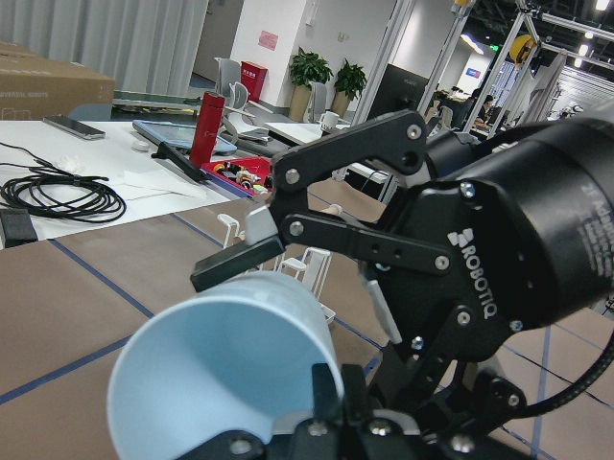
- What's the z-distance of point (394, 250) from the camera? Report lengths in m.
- Looks like 0.17 metres.
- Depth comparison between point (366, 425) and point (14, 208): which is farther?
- Point (14, 208) lies farther out.
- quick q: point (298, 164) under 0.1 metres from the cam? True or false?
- false
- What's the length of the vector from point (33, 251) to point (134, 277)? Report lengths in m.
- Best guess: 0.14 metres.
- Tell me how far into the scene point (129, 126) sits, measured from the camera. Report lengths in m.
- Approximately 1.50 metres.
